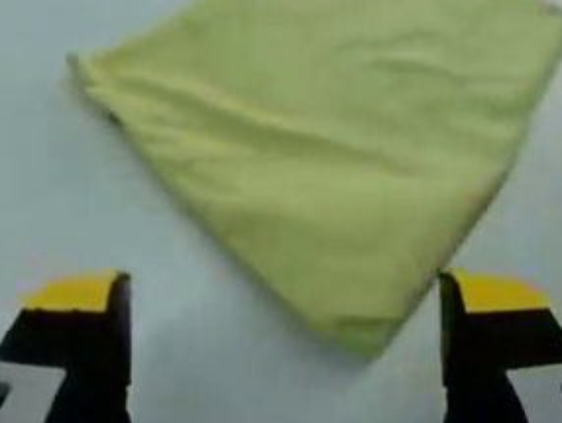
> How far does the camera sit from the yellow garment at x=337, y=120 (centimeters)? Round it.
I'd estimate 21 cm.
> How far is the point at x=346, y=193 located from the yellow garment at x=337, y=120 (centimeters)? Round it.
roughly 4 cm
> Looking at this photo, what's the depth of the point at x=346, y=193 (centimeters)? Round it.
It's roughly 18 cm from the lens.
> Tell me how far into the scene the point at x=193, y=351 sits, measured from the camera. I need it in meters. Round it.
The depth is 0.15 m.
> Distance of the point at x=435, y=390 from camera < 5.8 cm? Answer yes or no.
no
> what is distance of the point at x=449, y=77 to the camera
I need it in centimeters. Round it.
Depth: 24 cm.
